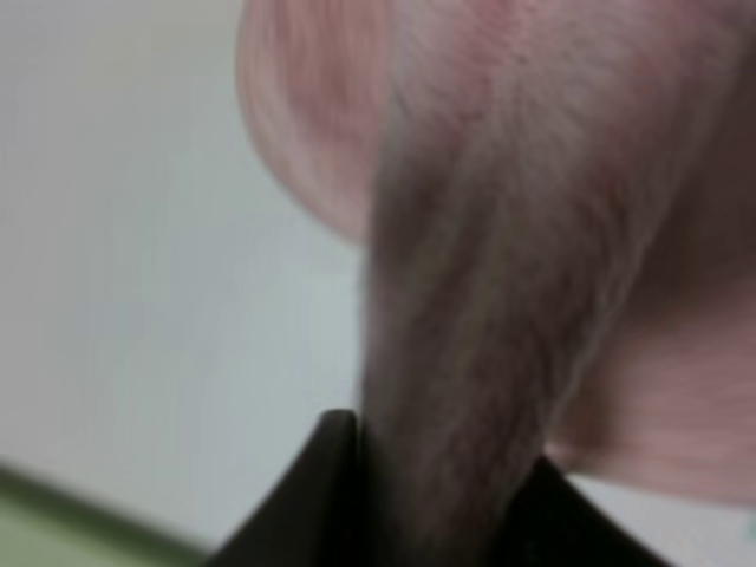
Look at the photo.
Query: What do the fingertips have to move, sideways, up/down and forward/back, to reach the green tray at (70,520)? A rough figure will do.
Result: The gripper-frame move from the fingertips to the green tray at (70,520) is 12 centimeters left, 12 centimeters down and 12 centimeters forward.
